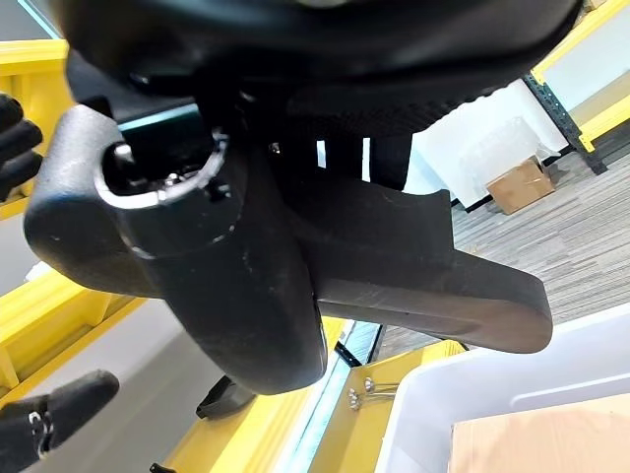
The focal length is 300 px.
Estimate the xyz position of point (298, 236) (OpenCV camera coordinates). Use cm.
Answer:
(-0.3, -0.2, 6.9)

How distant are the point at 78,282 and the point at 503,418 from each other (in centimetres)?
55.8

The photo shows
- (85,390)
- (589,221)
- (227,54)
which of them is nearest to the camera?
(227,54)

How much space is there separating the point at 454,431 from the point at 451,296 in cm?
50.7

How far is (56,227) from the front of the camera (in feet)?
0.197

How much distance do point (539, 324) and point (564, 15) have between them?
0.337 ft

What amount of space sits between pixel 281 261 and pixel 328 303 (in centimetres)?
3.2

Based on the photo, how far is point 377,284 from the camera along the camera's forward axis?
0.078m

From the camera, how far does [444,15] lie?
42mm

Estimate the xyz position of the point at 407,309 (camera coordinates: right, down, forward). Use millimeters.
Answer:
(27, 19, 87)

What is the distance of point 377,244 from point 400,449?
0.469 meters

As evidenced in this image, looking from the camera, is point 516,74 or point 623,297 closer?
point 516,74

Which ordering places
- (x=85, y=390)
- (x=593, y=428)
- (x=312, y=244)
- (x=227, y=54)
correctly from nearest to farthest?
(x=227, y=54), (x=312, y=244), (x=85, y=390), (x=593, y=428)

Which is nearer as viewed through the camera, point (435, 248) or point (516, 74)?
point (516, 74)

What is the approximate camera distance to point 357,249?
7.4 cm

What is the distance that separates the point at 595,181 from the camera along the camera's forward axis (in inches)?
56.84

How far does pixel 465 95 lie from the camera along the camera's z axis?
5.0 centimetres

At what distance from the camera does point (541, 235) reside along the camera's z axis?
1469 millimetres

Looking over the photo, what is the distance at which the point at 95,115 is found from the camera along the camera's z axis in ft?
0.217

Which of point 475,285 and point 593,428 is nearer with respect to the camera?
point 475,285

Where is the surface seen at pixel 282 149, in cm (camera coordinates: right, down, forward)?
(-0.9, -2.6, 8.2)

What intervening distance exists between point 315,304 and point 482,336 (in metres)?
0.072

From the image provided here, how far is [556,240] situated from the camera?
1351mm
